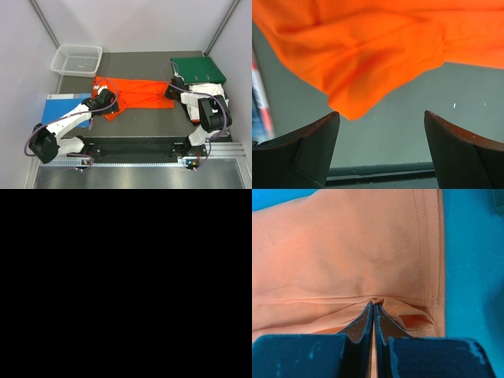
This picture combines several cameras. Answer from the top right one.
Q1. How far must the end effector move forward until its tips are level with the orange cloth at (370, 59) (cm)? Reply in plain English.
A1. It's 7.6 centimetres.

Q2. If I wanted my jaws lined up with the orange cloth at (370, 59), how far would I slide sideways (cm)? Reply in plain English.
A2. 1.4 centimetres to the left, approximately.

